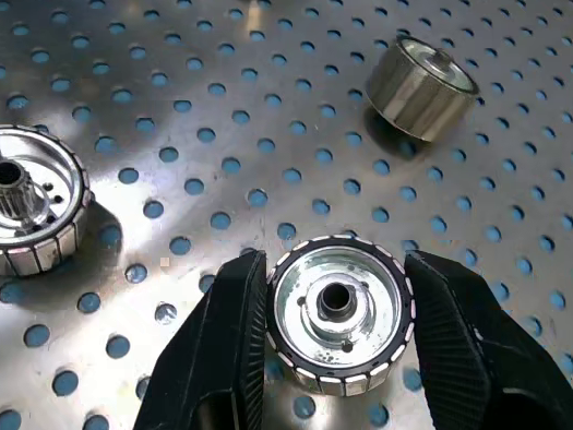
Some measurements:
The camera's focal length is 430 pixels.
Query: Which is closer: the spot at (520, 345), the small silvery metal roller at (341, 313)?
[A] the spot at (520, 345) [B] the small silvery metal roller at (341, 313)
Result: [A] the spot at (520, 345)
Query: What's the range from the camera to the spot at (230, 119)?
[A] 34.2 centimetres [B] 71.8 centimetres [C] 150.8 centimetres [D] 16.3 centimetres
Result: [D] 16.3 centimetres
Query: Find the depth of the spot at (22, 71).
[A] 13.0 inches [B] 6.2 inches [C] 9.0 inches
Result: [B] 6.2 inches
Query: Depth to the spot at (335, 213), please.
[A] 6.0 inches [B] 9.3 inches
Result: [A] 6.0 inches
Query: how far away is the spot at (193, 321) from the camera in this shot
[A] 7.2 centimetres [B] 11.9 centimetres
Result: [A] 7.2 centimetres
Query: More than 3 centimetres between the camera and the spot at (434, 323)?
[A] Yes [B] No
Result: [A] Yes
